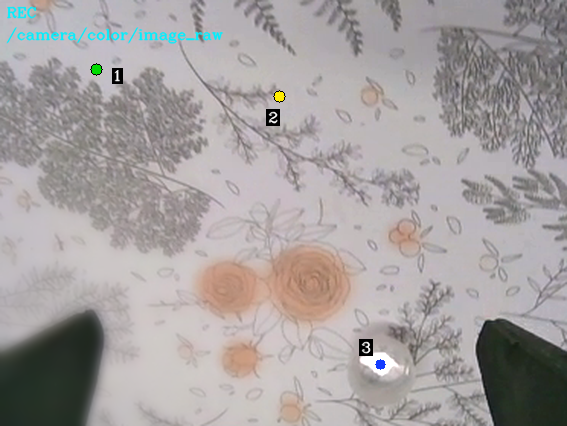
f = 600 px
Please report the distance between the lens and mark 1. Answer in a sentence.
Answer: It's roughly 29.4 cm from the lens.
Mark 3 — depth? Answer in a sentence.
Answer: It's about 29.4 cm away.
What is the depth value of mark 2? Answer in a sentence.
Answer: It's 28.0 cm away.
